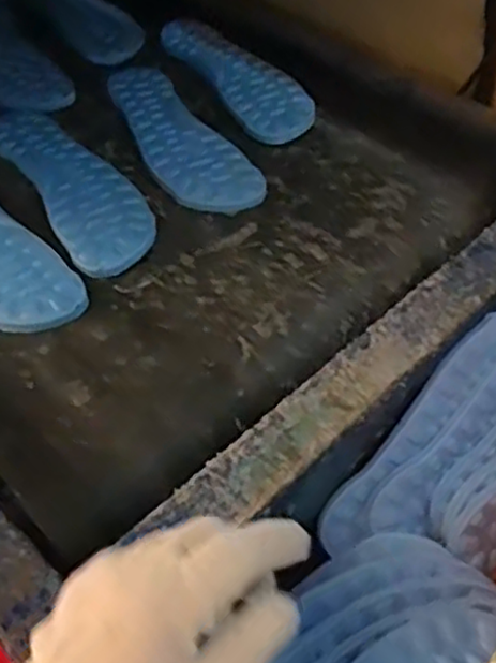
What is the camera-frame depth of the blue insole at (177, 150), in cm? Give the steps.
Edge pixels: (110, 76), (244, 210)
Real size parallel to the image plane ~ 17.6 cm
Size in the image = sqrt((244 - 110)**2 + (210 - 76)**2) = 190 px
Focal length ~ 750 px
Depth = focal length * real size / size in the image = 750 * 17.6 / 190 = 69.5 cm
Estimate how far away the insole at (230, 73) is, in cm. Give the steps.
Edge pixels: (181, 19), (297, 138)
Real size parallel to the image plane ~ 17.1 cm
Size in the image = sqrt((297 - 181)**2 + (138 - 19)**2) = 166 px
Depth = focal length * real size / size in the image = 750 * 17.1 / 166 = 77.3 cm
